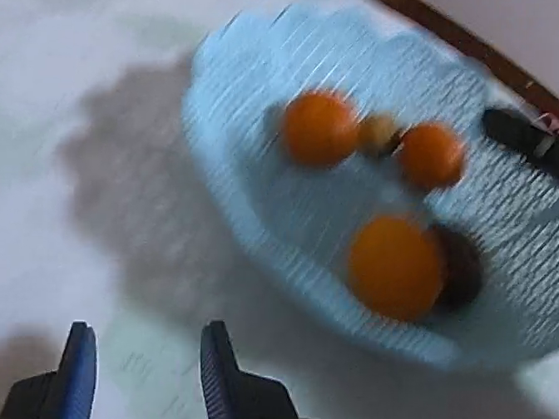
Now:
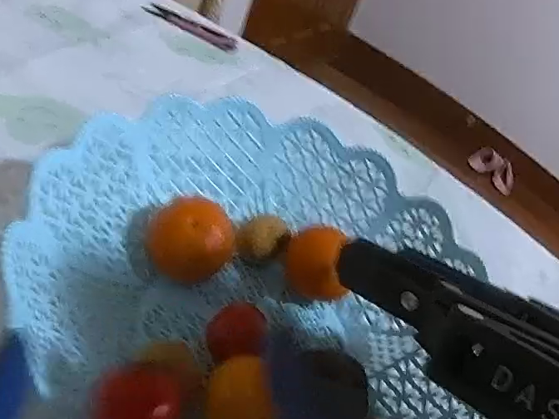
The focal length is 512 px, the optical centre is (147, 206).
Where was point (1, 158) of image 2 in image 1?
[134, 62]
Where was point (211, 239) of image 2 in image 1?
[338, 129]
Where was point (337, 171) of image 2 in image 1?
[440, 81]
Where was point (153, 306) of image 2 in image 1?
[292, 185]
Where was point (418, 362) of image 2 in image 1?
[518, 244]
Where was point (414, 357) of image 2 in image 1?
[515, 240]
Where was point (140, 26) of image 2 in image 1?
out of view
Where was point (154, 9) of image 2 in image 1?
out of view
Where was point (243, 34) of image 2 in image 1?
out of view
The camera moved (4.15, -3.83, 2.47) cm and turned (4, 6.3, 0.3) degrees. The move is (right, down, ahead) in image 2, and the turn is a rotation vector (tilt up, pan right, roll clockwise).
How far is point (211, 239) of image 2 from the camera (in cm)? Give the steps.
Match in image 1: (338, 129)
Lens distortion: too large to triangulate
Depth by eye: about 22.1 cm
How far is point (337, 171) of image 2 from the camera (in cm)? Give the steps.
Match in image 1: (440, 81)
Lens distortion: too large to triangulate
Depth by eye: about 26.3 cm
